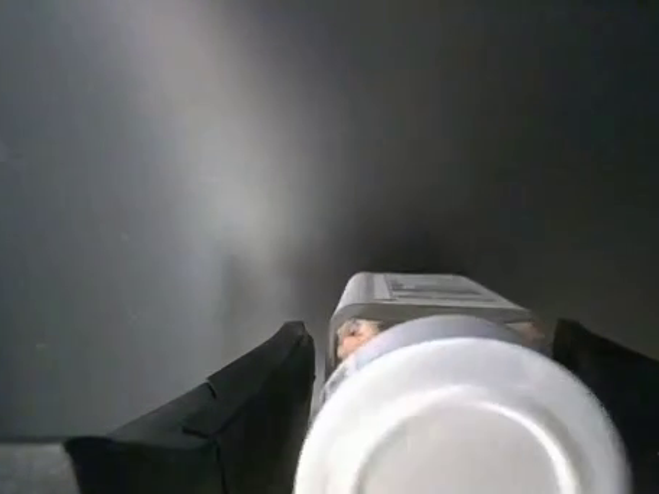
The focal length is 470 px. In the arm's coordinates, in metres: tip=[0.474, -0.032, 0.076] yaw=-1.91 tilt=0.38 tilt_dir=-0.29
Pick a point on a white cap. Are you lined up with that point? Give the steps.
White cap: at (461, 432)
Where the gripper would land: (430, 346)
Gap right in the image ≈ 0.000 m
Gap up in the image ≈ -0.004 m
Image right, in the arm's axes = (cos(yaw), sin(yaw)) = (cos(-1.91), sin(-1.91)) = (-0.333, -0.943)
Image up, in the arm's axes = (-sin(yaw), cos(yaw)) = (0.943, -0.333)
Move = gap right · image right + gap up · image up = 0.000 · (-0.333, -0.943) + (-0.004) · (0.943, -0.333) = (-0.004, 0.001) m
New position = tip + move = (0.474, -0.032) + (-0.004, 0.001) = (0.470, -0.031) m
Distance to move = √((-0.004)² + 0.001²) = 0.004 m
Lined up (within 0.02 m)? 0.004 < 0.02, so yes
